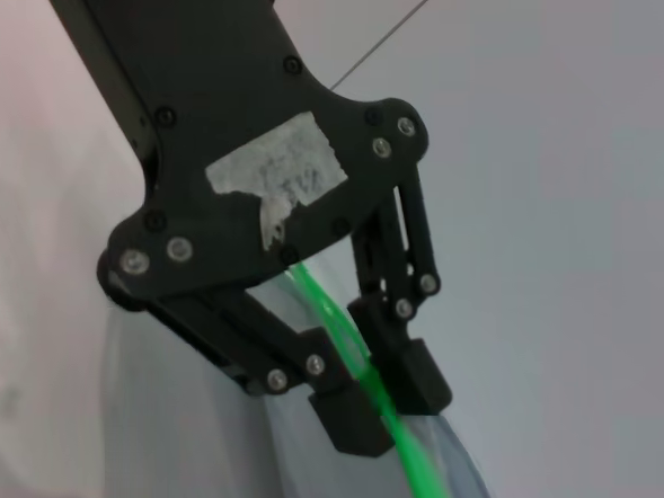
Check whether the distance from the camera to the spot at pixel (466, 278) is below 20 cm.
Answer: no
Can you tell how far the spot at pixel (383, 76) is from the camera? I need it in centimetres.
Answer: 56.6 cm
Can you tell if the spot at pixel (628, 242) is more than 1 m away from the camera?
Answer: no
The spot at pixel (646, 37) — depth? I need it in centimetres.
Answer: 42.5 cm
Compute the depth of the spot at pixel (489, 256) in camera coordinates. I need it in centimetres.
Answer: 46.9 cm
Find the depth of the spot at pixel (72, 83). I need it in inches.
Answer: 16.0 in
